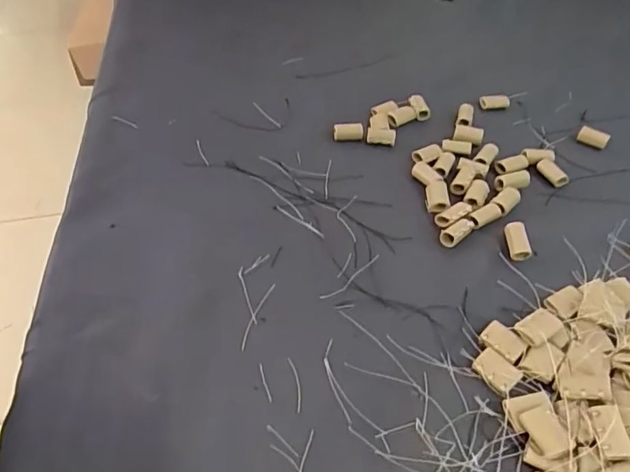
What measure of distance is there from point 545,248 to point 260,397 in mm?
185

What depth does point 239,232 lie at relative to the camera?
0.298m

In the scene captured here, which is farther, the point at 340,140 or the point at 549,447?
the point at 340,140

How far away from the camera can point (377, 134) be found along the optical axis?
366 mm

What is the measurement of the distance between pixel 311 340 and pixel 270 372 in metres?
0.025

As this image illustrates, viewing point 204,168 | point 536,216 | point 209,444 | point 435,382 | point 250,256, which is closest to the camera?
point 209,444

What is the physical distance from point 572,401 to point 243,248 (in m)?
0.177

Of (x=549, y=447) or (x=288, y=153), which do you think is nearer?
(x=549, y=447)

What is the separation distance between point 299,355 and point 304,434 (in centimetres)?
3.8

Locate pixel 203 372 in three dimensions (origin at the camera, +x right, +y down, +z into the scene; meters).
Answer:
(-0.050, 0.062, 0.229)

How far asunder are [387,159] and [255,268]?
0.136 meters

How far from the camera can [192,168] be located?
1.127 ft

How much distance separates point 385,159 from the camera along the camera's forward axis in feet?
1.164

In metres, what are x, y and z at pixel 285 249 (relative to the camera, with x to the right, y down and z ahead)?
(-0.017, 0.007, 0.286)

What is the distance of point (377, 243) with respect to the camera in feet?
0.972

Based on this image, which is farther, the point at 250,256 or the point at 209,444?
the point at 250,256

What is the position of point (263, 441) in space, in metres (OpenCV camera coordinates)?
(-0.021, 0.085, 0.209)

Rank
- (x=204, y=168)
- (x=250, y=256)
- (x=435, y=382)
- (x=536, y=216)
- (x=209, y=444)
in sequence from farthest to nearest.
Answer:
1. (x=204, y=168)
2. (x=536, y=216)
3. (x=250, y=256)
4. (x=435, y=382)
5. (x=209, y=444)

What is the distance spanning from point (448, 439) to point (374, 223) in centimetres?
13.6

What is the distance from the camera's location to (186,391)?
221 mm

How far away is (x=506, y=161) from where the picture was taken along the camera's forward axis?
34.8 cm

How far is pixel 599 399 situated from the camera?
0.213m

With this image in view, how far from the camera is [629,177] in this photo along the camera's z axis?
0.351 metres
